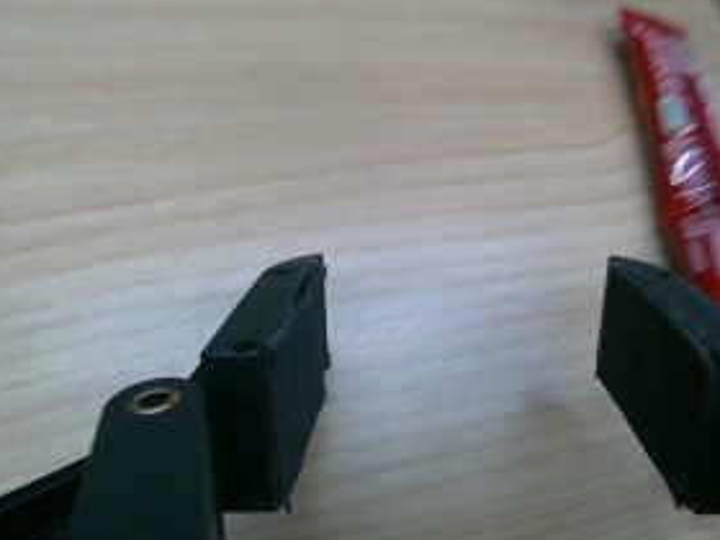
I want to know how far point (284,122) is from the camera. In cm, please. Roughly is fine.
15 centimeters
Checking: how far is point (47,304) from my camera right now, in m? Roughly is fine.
0.12 meters
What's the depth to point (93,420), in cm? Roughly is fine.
11 centimeters
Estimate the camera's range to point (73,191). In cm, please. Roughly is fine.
14 centimeters
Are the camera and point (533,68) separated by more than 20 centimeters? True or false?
false
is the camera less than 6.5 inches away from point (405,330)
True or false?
true
